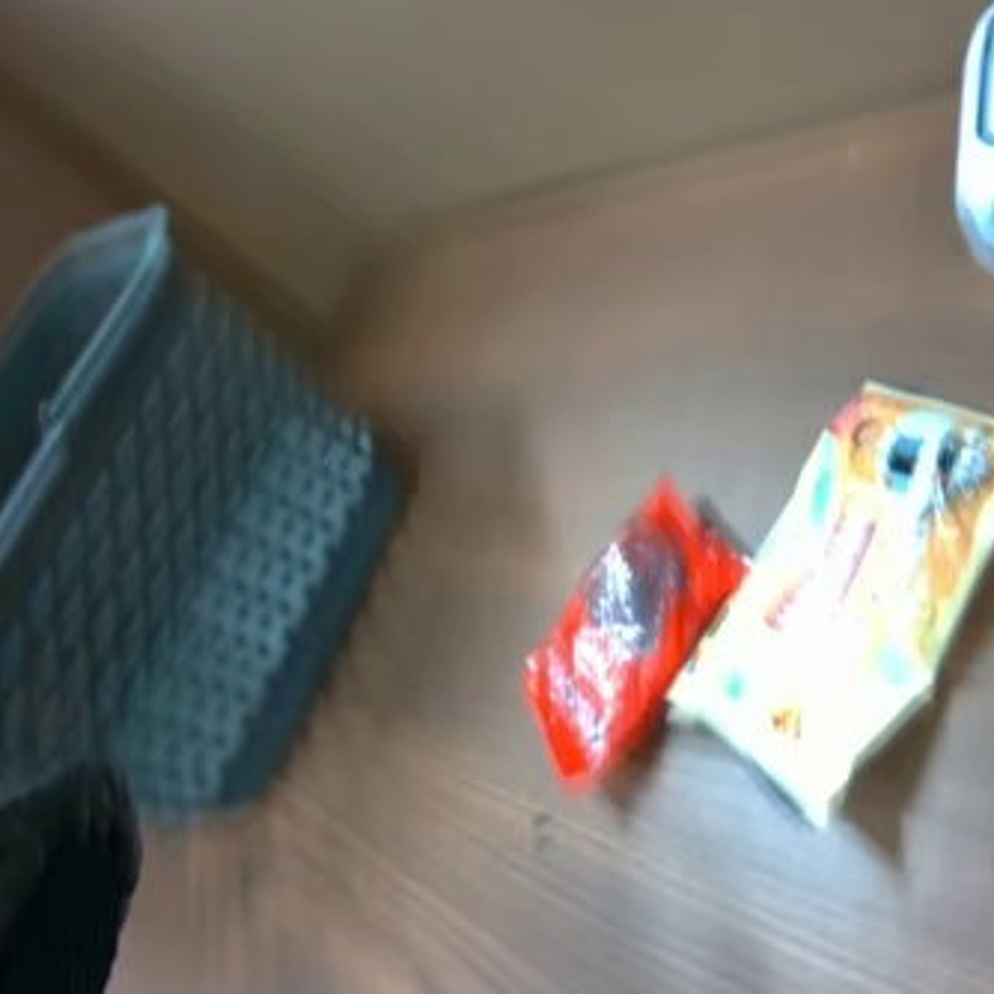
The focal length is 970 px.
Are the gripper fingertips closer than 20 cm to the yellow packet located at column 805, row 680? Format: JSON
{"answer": false}
